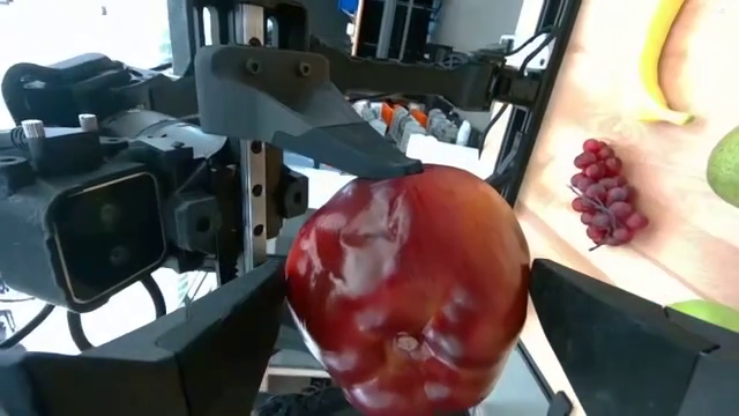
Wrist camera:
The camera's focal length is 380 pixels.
Checking: how far is the surface at (76, 30) from my camera right now in cm?

267.5 cm

Quick one: depth of the surface at (274, 317) in cm?

9.6 cm

Let me know the depth of the surface at (331, 317). (Unit: cm)

9.2 cm

depth from camera for the surface at (86, 182)
(Unit: cm)

12.8 cm

Estimate the camera's range to the surface at (506, 344). (Unit: cm)

9.2 cm

